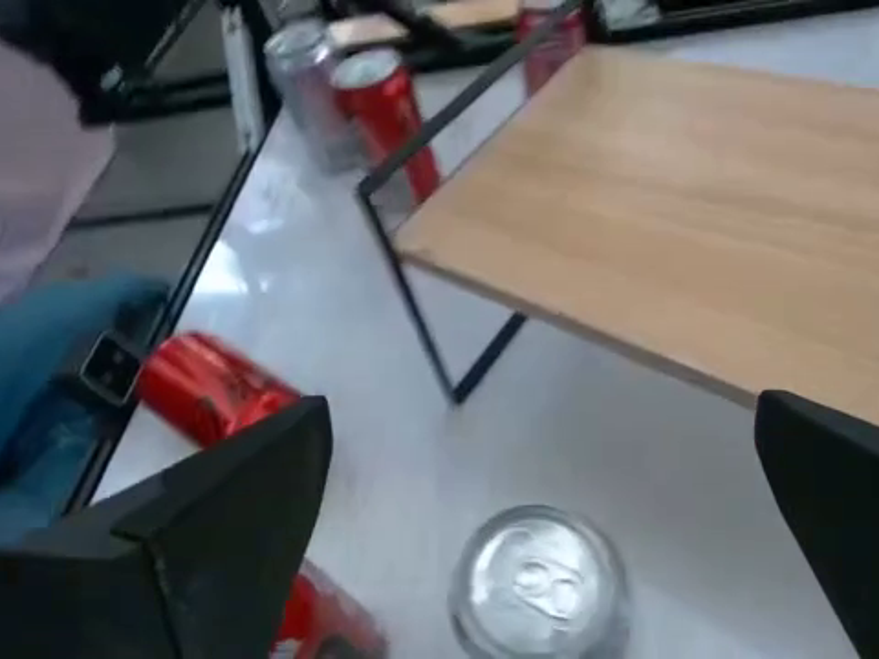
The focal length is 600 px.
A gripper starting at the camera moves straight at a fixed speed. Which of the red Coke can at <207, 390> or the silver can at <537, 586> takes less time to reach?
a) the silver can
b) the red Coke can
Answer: a) the silver can
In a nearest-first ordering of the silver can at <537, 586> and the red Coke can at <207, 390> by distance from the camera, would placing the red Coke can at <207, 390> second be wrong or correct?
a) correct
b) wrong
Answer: a) correct
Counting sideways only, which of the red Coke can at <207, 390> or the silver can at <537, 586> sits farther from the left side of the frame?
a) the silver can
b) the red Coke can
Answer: a) the silver can
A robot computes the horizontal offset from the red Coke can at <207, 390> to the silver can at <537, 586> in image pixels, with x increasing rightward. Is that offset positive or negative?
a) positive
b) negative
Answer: a) positive
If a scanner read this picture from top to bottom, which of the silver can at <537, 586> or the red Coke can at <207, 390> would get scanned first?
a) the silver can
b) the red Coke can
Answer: b) the red Coke can
